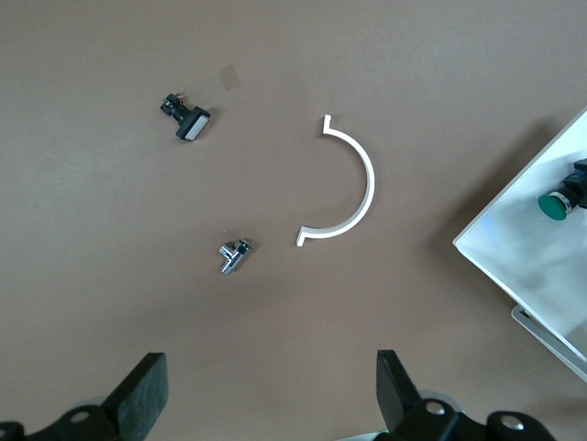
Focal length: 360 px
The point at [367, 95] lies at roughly 0.501 m from the camera.
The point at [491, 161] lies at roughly 0.517 m from the camera.
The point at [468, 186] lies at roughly 0.526 m from the camera.
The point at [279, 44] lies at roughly 0.488 m from the camera.
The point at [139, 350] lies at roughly 0.602 m from the camera.
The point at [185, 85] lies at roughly 0.504 m from the camera.
